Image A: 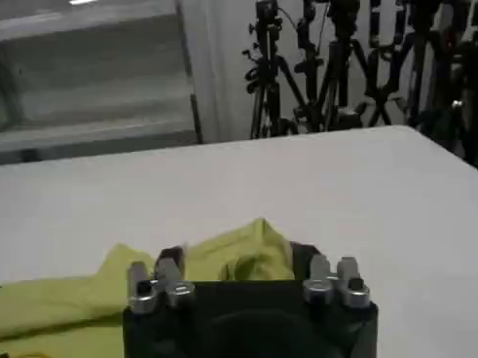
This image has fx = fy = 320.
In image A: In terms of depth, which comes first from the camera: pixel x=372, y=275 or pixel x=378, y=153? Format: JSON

{"estimate": "pixel x=372, y=275"}

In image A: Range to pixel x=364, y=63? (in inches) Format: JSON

{"estimate_in": 46.8}

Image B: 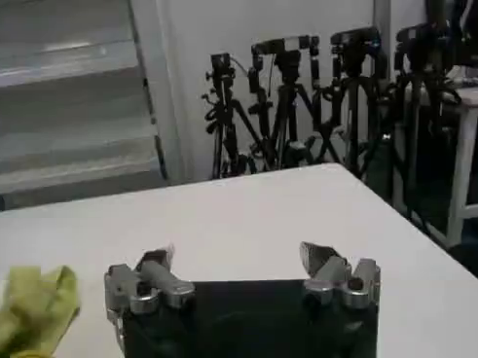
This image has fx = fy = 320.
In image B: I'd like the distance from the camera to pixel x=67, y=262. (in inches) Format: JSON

{"estimate_in": 19.3}

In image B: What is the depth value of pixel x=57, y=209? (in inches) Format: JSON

{"estimate_in": 27.4}

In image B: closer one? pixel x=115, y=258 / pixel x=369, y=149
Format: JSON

{"estimate": "pixel x=115, y=258"}

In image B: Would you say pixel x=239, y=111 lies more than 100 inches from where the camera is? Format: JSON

{"estimate": false}

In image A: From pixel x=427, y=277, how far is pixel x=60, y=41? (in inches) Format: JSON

{"estimate_in": 62.3}

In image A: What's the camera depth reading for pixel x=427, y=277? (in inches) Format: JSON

{"estimate_in": 10.6}

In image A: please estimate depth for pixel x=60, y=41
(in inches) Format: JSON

{"estimate_in": 53.8}

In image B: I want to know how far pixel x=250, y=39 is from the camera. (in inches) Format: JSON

{"estimate_in": 63.8}

